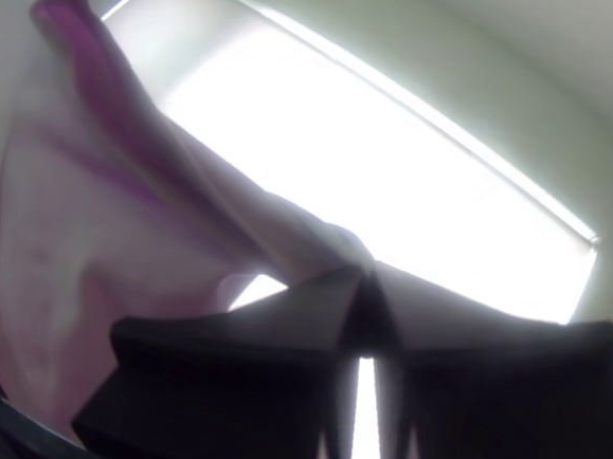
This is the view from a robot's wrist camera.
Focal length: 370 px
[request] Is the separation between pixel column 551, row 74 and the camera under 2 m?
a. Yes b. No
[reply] a. Yes
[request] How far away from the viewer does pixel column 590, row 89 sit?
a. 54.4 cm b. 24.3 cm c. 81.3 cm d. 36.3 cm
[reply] c. 81.3 cm
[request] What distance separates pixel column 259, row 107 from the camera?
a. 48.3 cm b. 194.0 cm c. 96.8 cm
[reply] c. 96.8 cm
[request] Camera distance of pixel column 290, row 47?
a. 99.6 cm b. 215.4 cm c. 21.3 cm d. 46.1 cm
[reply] a. 99.6 cm
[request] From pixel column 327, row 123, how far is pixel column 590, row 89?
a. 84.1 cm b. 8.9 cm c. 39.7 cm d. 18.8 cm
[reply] a. 84.1 cm
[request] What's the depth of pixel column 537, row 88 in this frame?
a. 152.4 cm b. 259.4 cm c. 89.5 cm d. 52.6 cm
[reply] c. 89.5 cm
